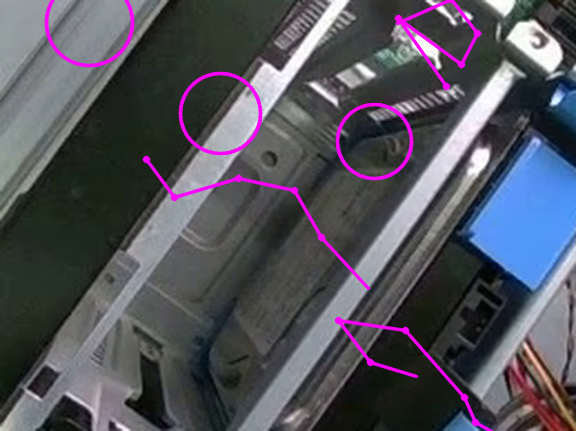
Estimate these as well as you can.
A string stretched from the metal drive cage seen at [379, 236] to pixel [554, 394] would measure thirteen centimetres.
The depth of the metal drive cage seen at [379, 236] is nineteen centimetres.
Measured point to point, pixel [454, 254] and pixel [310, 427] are five centimetres apart.
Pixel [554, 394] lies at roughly twenty-eight centimetres from the camera.
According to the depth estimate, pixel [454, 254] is nineteen centimetres from the camera.
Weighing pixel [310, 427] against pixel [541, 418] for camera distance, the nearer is pixel [310, 427].
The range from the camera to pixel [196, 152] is sixteen centimetres.
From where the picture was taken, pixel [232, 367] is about twenty-seven centimetres away.
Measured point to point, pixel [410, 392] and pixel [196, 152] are seven centimetres apart.
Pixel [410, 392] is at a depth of nineteen centimetres.
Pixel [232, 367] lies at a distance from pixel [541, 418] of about ten centimetres.
